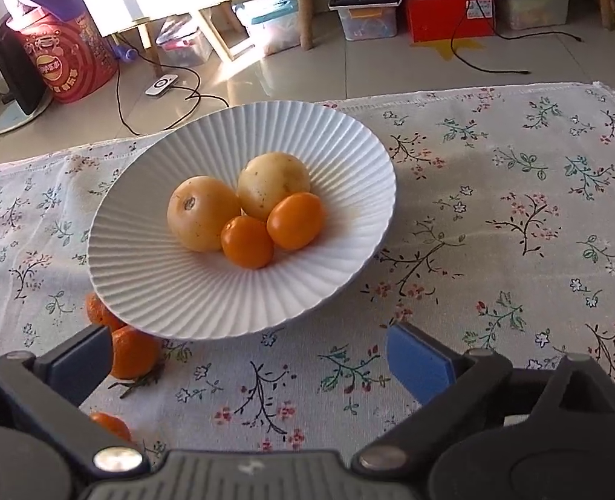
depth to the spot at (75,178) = 40 cm
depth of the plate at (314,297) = 23 cm
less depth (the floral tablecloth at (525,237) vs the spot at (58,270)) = the floral tablecloth at (525,237)
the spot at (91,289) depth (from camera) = 32 cm
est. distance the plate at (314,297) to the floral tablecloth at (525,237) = 15 cm
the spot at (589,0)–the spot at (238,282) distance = 138 cm
